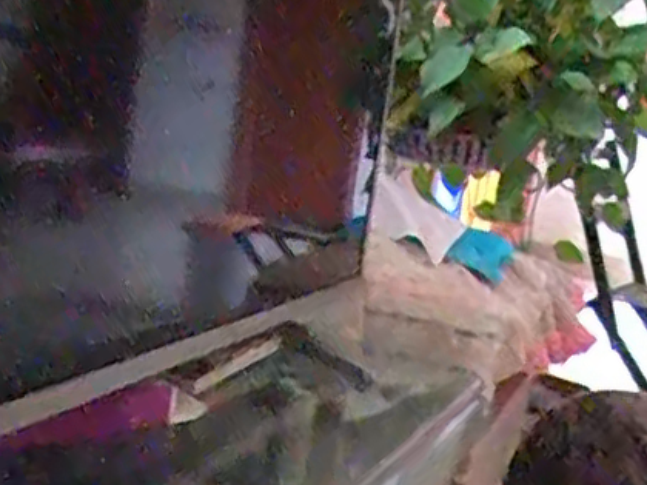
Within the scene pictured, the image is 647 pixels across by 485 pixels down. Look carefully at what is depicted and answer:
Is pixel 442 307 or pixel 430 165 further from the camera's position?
pixel 430 165

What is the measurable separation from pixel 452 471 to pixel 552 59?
33.42 inches

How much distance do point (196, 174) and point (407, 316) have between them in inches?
14.83

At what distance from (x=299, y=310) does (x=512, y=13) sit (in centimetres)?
82.8

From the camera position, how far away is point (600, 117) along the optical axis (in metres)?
1.70

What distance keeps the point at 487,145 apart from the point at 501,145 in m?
0.03

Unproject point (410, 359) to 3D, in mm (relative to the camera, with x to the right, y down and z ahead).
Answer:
(114, 155, 1197)

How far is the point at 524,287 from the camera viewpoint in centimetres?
137.9

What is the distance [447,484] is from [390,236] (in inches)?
12.56

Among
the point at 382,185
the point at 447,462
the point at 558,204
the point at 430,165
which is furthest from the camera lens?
the point at 558,204

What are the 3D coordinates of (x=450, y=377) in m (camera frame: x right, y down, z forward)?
(0.171, 0.184, 1.234)

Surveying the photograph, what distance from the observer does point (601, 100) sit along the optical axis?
5.578 feet

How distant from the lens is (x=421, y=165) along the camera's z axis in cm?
156.8

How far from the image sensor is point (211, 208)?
57.64 inches

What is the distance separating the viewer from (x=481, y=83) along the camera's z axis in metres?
1.56

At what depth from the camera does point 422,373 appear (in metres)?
1.22

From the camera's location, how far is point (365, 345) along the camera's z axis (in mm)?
1144

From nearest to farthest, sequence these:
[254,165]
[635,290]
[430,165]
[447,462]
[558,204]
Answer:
[447,462], [254,165], [430,165], [558,204], [635,290]

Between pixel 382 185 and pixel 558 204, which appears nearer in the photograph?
pixel 382 185

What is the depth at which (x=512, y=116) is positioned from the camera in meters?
1.63

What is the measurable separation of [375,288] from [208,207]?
1.323 ft

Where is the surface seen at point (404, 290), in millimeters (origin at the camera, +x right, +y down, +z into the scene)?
(105, 63, 1187)

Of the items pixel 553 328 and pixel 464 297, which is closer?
pixel 464 297
